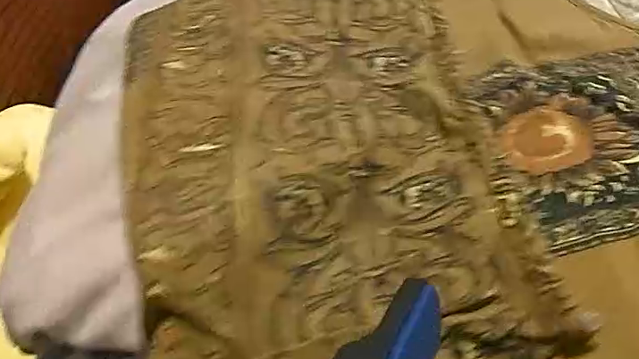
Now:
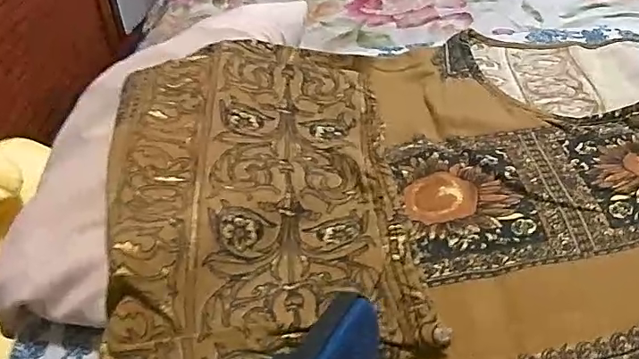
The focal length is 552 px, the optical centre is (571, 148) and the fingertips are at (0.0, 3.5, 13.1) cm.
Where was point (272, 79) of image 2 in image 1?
[314, 5]
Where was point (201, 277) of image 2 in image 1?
[260, 275]
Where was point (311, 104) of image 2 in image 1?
[365, 30]
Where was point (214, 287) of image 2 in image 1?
[279, 284]
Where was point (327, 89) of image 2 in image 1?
[382, 12]
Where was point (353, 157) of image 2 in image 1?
[429, 94]
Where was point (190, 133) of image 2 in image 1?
[221, 84]
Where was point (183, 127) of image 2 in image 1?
[211, 77]
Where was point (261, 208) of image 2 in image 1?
[325, 172]
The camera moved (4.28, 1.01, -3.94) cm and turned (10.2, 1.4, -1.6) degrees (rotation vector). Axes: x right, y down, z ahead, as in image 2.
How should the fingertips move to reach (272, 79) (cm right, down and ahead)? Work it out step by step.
Match in image 1: (314, 5)
Lens distortion: too large to triangulate
Depth ≈ 26.0 cm
Right of the camera ≈ -15.9 cm
Down from the camera ≈ -3.7 cm
From the fingertips = (right, down, depth) - fingertips = (-15.9, -3.7, 26.0) - (0.0, 3.5, 13.1) = (-15.9, -7.2, 12.9) cm
Would the fingertips close on that exact spot? no
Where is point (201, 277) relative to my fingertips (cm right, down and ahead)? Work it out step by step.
Match in image 1: (260, 275)
Lens distortion: too large to triangulate
Depth ≈ 16.5 cm
Right of the camera ≈ -13.6 cm
Down from the camera ≈ 4.7 cm
From the fingertips = (right, down, depth) - fingertips = (-13.6, 4.7, 16.5) - (0.0, 3.5, 13.1) = (-13.6, 1.2, 3.4) cm
Would the fingertips close on that exact spot? no
